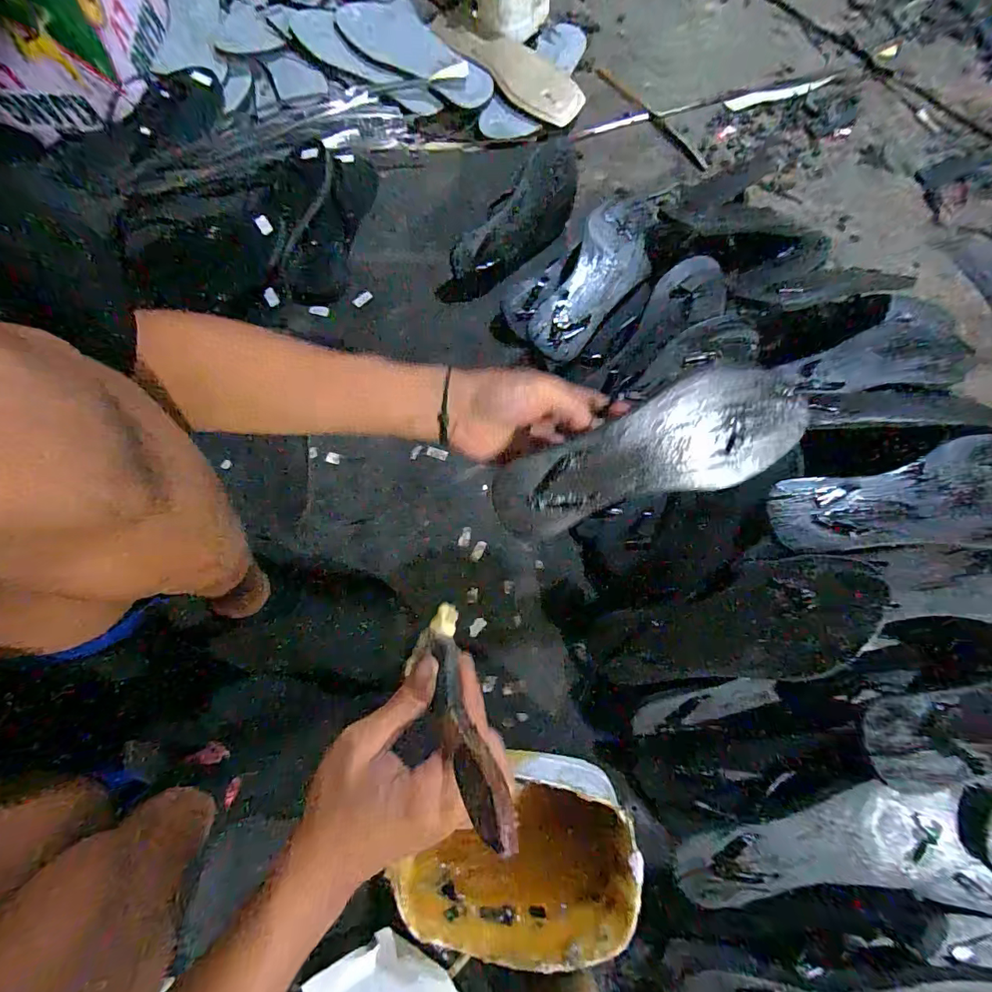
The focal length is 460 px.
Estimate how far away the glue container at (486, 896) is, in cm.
40.4
